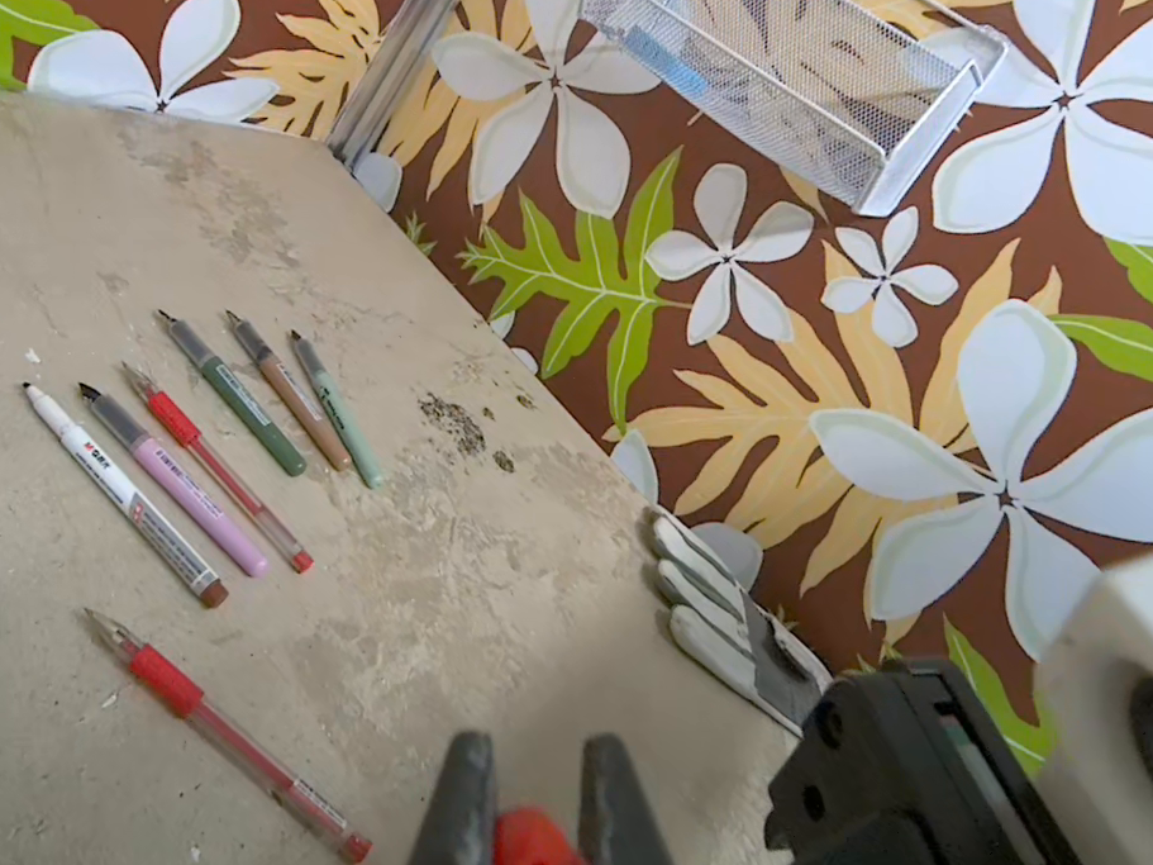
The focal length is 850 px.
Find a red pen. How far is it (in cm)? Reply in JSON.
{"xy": [146, 660], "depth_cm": 32.2}
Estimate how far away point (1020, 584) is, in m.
0.643
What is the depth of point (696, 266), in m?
0.750
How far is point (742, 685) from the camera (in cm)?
57.1
